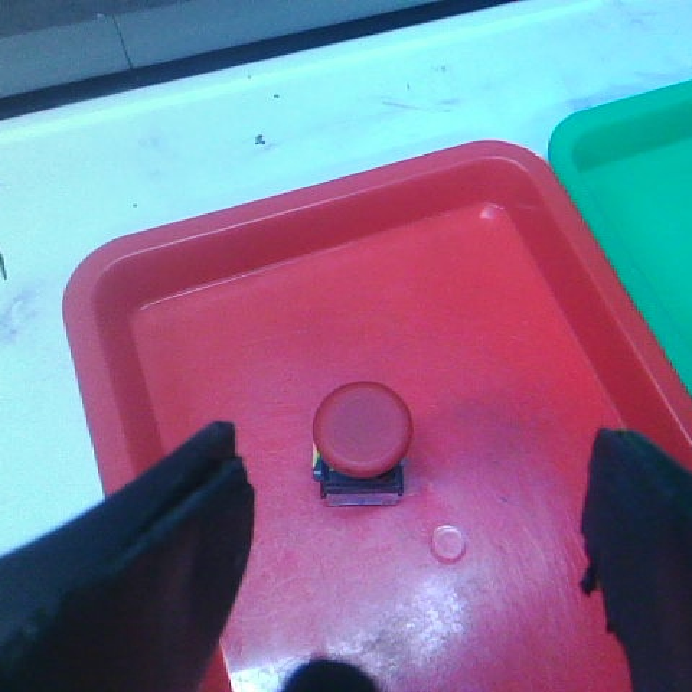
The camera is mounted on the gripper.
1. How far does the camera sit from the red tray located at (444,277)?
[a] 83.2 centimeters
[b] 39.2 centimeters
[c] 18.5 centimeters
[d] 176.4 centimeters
[b]
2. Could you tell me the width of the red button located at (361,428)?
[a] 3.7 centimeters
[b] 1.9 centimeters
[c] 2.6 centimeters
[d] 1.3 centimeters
[a]
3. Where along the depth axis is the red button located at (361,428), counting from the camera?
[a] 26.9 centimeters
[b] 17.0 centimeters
[a]
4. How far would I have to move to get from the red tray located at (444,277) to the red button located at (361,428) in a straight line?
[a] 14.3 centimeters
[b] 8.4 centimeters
[a]
